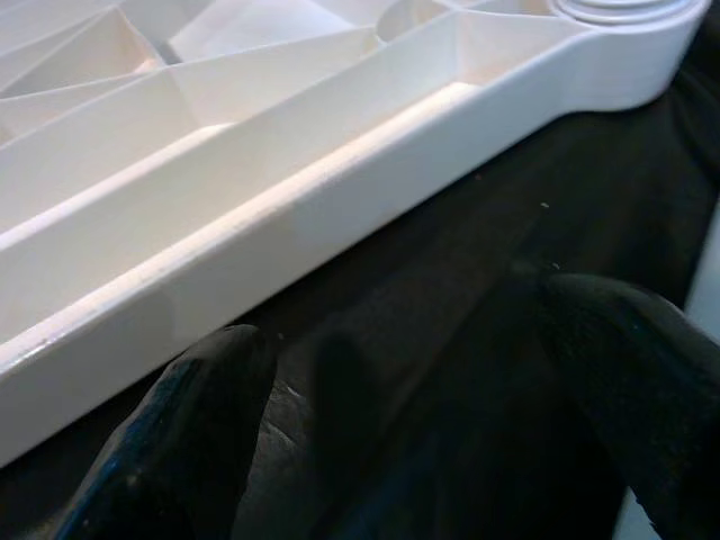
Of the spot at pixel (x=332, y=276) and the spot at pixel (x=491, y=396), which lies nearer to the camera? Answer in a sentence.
Between the spot at pixel (x=332, y=276) and the spot at pixel (x=491, y=396), the one more in the foreground is the spot at pixel (x=491, y=396).
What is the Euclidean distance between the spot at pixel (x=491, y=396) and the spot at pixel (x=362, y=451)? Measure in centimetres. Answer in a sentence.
Taking depth into account, the spot at pixel (x=491, y=396) and the spot at pixel (x=362, y=451) are 3.7 centimetres apart.
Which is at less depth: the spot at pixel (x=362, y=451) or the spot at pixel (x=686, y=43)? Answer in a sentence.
Between the spot at pixel (x=362, y=451) and the spot at pixel (x=686, y=43), the lens is nearest to the spot at pixel (x=362, y=451).
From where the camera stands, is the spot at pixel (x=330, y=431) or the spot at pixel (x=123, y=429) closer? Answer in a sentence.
The spot at pixel (x=330, y=431) and the spot at pixel (x=123, y=429) differ in depth, and the closer of them is the spot at pixel (x=123, y=429).
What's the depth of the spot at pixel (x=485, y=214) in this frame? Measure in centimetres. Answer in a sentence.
The spot at pixel (x=485, y=214) lies at roughly 15.7 centimetres from the camera.
